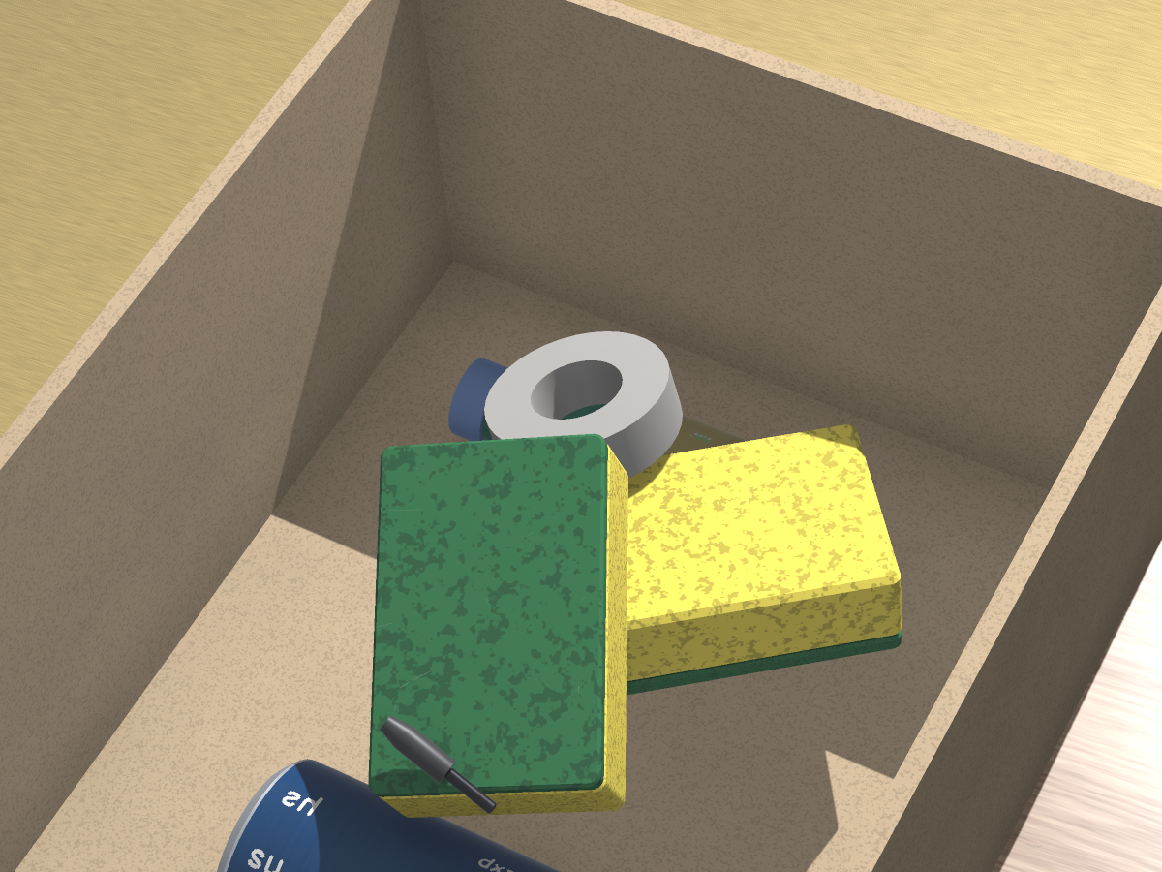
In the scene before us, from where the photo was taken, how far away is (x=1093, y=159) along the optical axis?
7.155 ft

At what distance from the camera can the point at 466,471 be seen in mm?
957

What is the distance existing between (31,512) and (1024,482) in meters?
0.368

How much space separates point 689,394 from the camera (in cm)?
113.6

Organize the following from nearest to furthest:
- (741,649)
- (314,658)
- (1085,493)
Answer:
1. (1085,493)
2. (741,649)
3. (314,658)

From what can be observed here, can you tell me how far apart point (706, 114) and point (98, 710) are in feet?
0.956

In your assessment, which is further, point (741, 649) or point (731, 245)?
point (731, 245)

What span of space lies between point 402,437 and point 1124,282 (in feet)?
0.932

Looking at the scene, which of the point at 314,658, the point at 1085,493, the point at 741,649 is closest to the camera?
the point at 1085,493

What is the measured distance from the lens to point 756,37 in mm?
2271

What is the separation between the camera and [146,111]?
2.256 metres

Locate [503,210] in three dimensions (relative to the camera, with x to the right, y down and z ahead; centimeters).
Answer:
(-2.9, -8.4, 114.0)

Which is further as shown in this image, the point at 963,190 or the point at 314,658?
the point at 314,658

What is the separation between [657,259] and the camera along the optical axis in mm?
1115

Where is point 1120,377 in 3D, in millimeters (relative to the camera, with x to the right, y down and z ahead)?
(164, -18, 921)

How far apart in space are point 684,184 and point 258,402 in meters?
0.169

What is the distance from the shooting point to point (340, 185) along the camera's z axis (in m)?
1.065

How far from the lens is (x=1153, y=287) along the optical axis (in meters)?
0.991

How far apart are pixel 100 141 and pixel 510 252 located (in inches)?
44.88

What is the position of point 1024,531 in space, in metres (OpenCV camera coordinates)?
(0.159, 0.034, 1.091)

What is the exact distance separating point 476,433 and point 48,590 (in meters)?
0.188

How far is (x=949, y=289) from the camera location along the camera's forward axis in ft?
3.425
